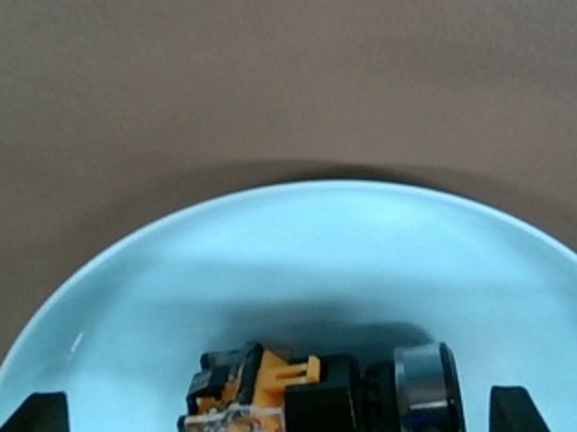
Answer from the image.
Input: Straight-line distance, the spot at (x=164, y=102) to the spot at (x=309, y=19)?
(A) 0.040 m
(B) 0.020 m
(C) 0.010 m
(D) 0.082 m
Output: A
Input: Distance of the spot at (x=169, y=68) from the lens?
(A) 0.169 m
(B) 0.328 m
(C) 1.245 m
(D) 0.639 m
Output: A
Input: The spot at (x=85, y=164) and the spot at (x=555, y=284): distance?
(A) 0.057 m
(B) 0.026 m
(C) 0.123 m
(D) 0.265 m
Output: C
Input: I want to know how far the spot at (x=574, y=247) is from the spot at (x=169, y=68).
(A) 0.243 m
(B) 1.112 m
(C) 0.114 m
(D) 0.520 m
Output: C
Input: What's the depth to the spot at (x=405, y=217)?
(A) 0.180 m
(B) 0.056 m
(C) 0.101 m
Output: A
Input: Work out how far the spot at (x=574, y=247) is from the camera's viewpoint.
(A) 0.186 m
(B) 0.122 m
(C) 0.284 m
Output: A
